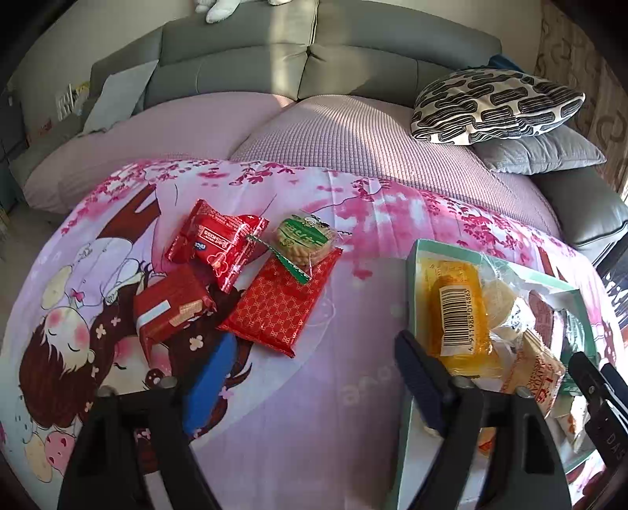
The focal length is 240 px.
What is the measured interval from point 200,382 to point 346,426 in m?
0.114

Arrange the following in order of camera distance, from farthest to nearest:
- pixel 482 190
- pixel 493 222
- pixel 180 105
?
1. pixel 180 105
2. pixel 482 190
3. pixel 493 222

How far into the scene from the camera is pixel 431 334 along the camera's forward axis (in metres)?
0.148

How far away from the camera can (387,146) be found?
36.9 centimetres

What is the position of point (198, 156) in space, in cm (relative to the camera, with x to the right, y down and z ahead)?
(-22.1, -21.9, 39.2)

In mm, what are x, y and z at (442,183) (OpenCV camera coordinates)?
(215, -143, 339)

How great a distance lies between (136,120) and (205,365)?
0.969 metres

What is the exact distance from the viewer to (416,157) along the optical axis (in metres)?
0.359

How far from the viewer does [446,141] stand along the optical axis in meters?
0.373

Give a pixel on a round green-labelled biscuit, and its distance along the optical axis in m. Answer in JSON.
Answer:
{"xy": [304, 239], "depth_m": 0.201}

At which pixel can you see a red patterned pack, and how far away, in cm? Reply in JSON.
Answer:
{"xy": [282, 306], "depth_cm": 18.2}

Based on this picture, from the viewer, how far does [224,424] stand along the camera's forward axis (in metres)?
0.133

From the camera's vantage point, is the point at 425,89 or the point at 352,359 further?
the point at 425,89

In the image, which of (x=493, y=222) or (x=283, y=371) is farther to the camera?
(x=493, y=222)

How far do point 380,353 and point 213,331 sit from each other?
13.1 centimetres

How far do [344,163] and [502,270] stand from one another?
0.274 m

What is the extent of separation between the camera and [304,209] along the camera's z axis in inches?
10.26

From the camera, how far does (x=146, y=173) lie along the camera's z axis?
0.307 meters

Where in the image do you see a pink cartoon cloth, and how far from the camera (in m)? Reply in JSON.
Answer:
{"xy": [314, 412], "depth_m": 0.144}

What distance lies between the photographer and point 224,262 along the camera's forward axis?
19.2 cm
